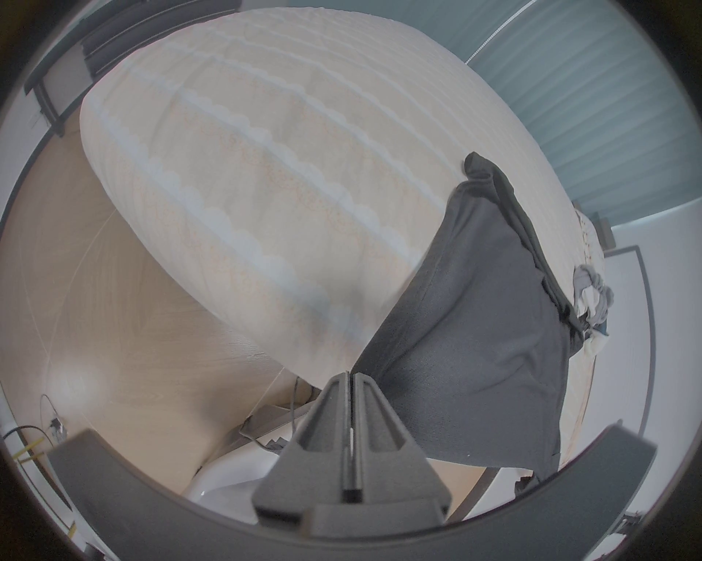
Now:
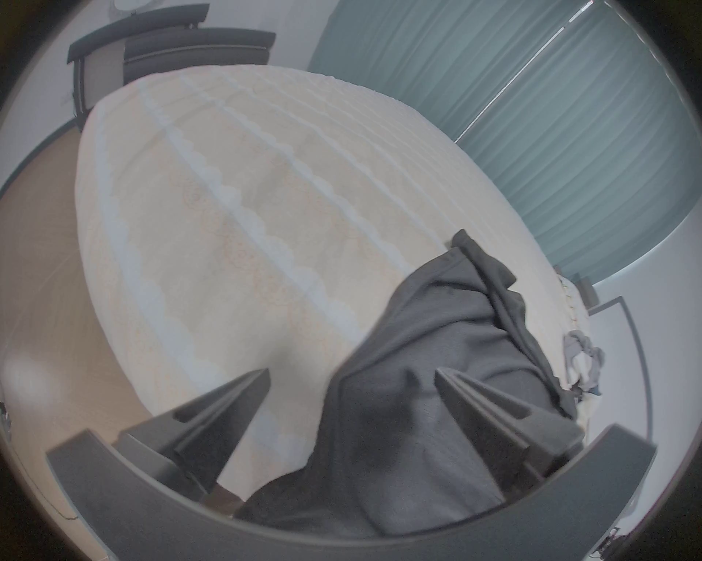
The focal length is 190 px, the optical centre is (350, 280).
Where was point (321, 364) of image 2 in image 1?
[355, 251]
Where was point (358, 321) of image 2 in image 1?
[379, 221]
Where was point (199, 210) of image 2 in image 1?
[239, 150]
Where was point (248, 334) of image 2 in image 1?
[300, 233]
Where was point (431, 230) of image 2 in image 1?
[437, 150]
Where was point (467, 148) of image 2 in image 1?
[479, 69]
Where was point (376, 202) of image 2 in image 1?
[385, 127]
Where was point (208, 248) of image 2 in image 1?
[256, 177]
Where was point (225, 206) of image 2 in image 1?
[260, 143]
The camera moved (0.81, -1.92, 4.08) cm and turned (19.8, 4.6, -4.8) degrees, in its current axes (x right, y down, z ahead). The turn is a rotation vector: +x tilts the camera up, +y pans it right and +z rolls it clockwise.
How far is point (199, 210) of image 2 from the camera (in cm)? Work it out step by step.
In image 1: (239, 150)
Lens distortion: too large to triangulate
Depth ≈ 9.9 cm
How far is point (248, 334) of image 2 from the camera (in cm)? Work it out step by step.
In image 1: (300, 233)
Lens distortion: too large to triangulate
Depth ≈ 8.9 cm
